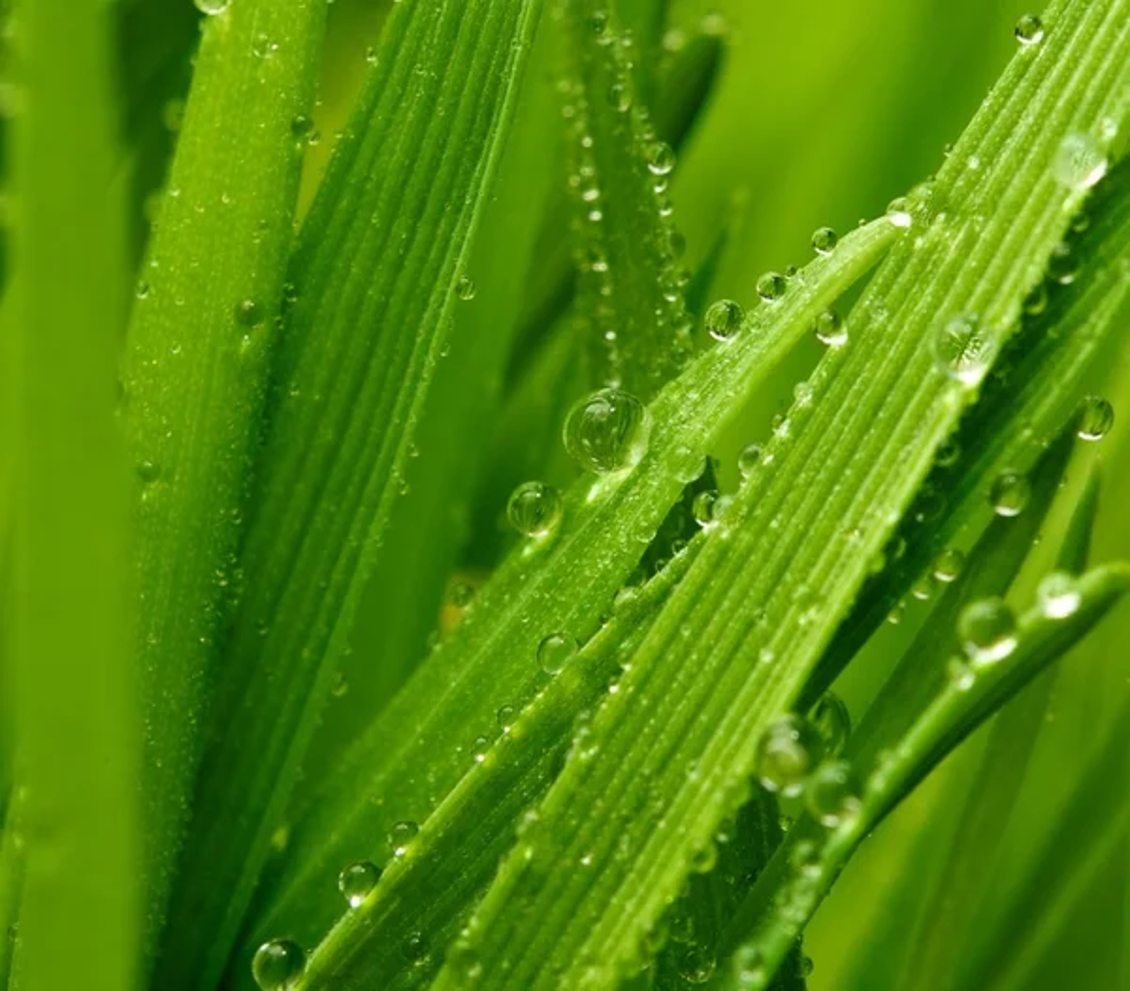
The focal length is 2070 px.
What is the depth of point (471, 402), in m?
0.065
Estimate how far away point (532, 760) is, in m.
0.045
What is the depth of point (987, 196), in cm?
4.6
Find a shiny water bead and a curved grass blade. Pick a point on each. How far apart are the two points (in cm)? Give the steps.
Shiny water bead: pixel (607, 432), depth ~ 5.1 cm
Curved grass blade: pixel (535, 613), depth ~ 4.9 cm
Difference in the image plane ~ 0.5 cm
Depth difference = 5.1 - 4.9 = 0.2 cm
Total distance = sqrt(difference in the image plane**2 + depth difference**2) = sqrt(0.5**2 + 0.2**2) = 0.5 cm
